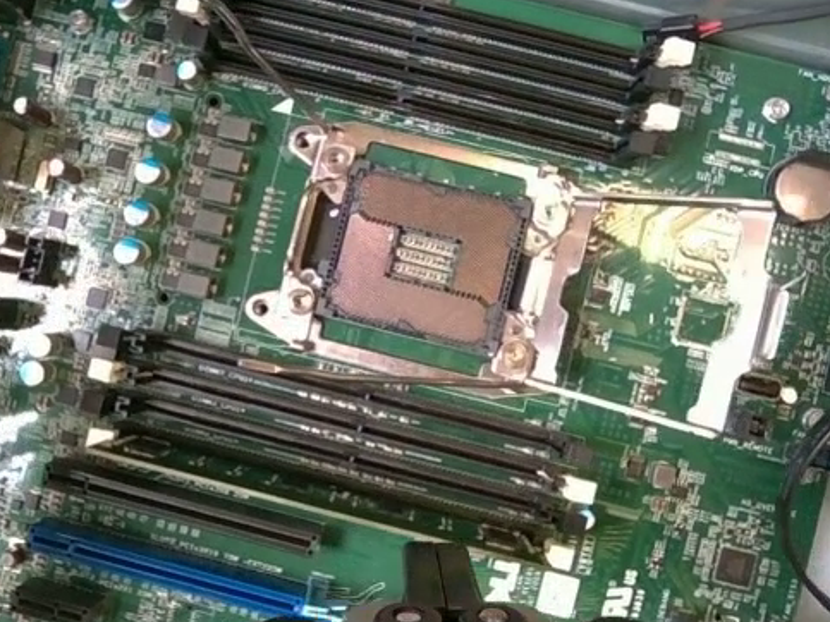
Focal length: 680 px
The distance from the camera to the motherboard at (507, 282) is 21.7 cm.
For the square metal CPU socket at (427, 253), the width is 5.8 cm.
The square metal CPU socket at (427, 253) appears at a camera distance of 22.0 cm.
